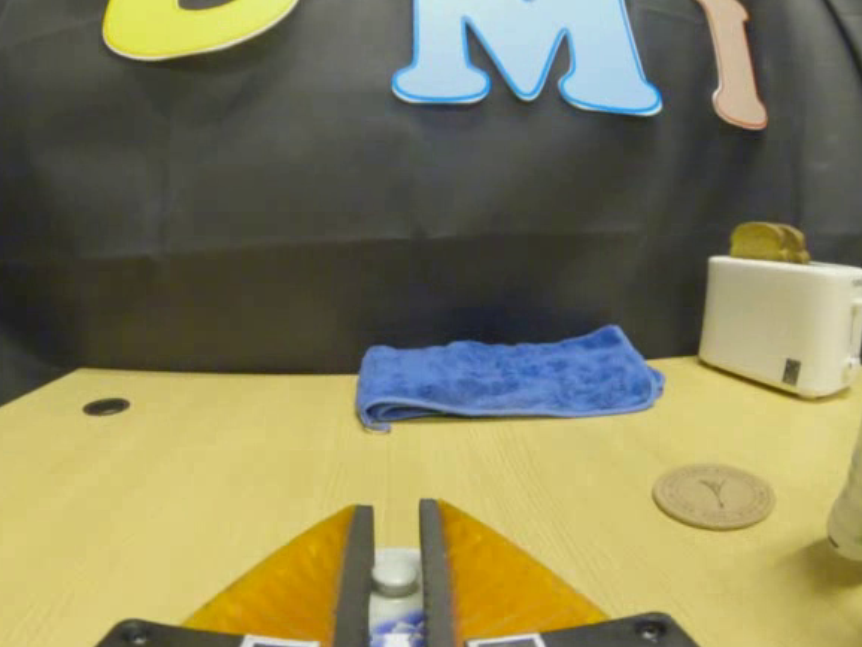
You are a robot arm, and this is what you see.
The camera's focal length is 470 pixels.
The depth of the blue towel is 479 mm.
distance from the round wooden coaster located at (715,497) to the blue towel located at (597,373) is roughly 246 mm
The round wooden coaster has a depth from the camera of 241 mm.
